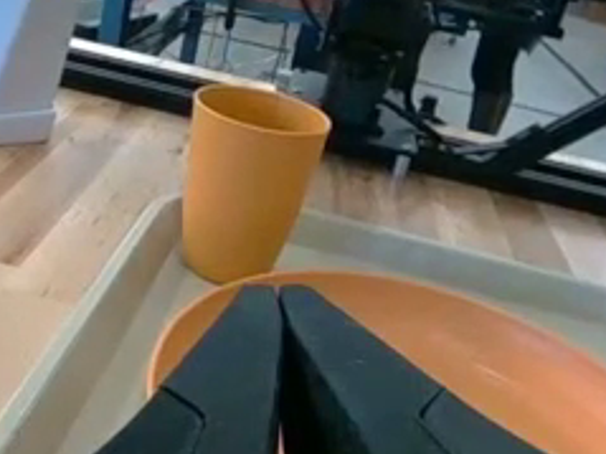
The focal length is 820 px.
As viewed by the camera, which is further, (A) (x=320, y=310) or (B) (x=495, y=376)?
(B) (x=495, y=376)

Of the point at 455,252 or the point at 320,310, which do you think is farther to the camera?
the point at 455,252

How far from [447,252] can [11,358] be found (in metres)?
0.288

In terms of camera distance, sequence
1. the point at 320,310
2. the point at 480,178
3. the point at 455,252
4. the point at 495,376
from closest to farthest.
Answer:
the point at 320,310 → the point at 495,376 → the point at 455,252 → the point at 480,178

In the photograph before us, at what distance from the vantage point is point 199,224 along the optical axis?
17.28 inches

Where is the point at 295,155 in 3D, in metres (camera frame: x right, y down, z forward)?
(-0.005, -0.037, 0.430)

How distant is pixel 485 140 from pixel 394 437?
2.597 feet

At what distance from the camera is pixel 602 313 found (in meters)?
0.557

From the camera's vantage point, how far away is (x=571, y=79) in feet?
15.378

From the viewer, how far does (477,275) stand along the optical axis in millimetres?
548

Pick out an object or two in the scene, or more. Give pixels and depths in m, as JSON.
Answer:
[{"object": "cup", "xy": [249, 181], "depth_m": 0.425}]

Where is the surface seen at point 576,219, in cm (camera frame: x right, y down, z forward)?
(23.7, -0.8, 75.3)

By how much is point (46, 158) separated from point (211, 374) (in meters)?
0.556

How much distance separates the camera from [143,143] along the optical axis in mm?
674

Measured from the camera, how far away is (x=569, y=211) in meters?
0.769

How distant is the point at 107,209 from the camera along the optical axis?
544mm

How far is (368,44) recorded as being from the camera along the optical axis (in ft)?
2.377

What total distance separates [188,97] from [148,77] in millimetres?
68
